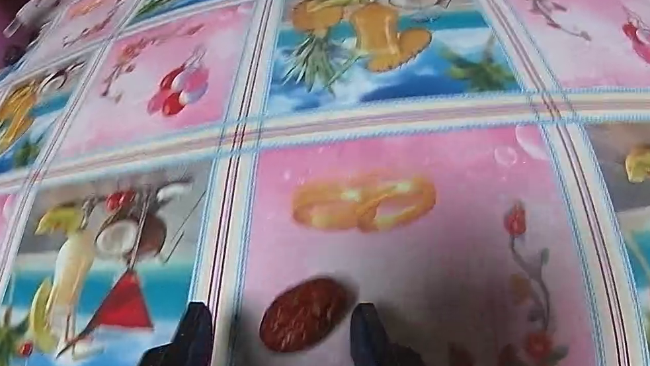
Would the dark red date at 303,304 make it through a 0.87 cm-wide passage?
No
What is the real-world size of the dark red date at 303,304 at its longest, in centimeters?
~3.3 cm
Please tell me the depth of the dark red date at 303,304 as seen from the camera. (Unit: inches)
~5.1 in
